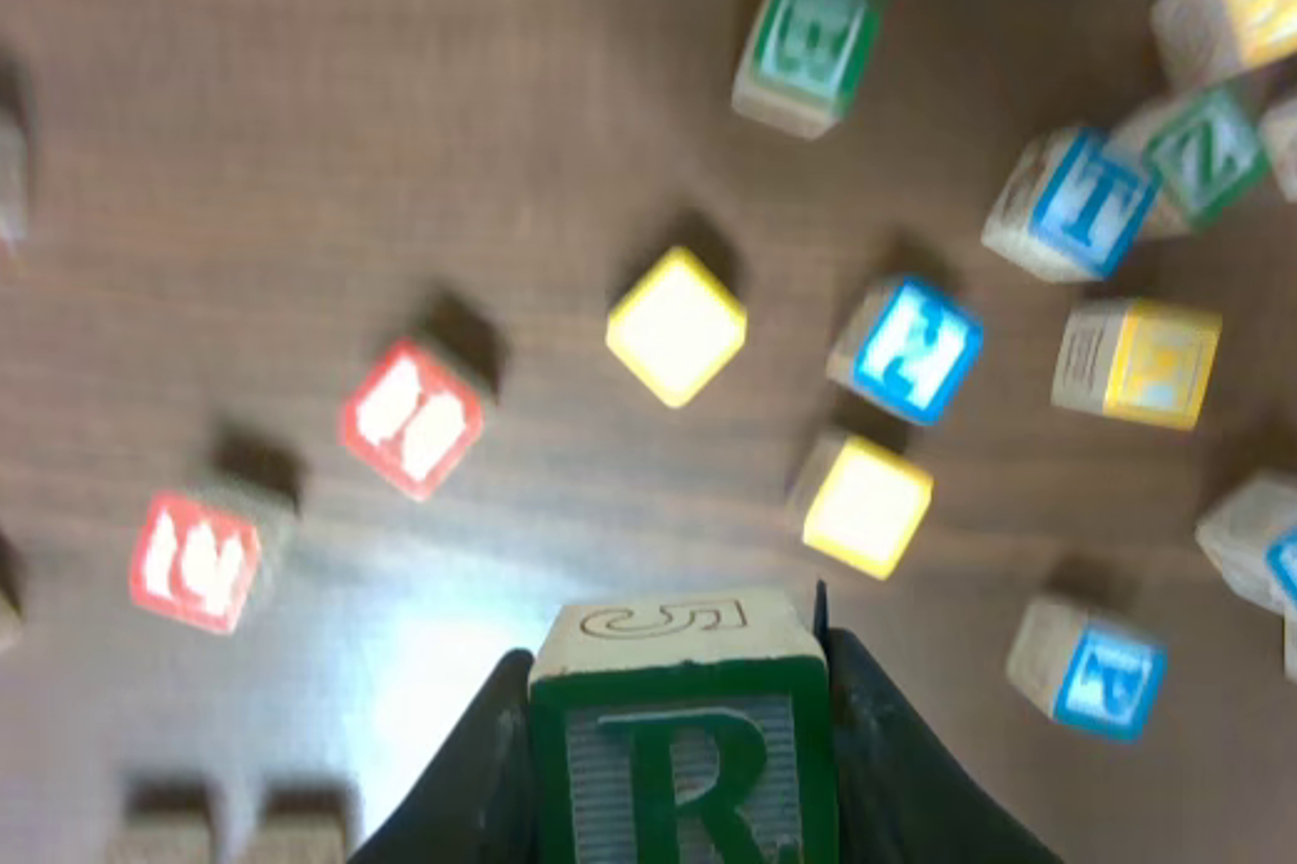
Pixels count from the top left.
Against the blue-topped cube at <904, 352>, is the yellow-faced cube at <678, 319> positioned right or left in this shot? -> left
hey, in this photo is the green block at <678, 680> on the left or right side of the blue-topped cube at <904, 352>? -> left
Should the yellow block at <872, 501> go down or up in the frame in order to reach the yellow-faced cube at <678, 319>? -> up
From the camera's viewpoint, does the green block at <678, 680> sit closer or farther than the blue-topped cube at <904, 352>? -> closer
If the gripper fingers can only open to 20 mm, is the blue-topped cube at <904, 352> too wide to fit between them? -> yes
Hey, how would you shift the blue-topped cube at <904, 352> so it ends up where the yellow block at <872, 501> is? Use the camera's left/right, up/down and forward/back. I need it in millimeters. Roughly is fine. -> left by 8 mm / down by 43 mm / forward by 5 mm
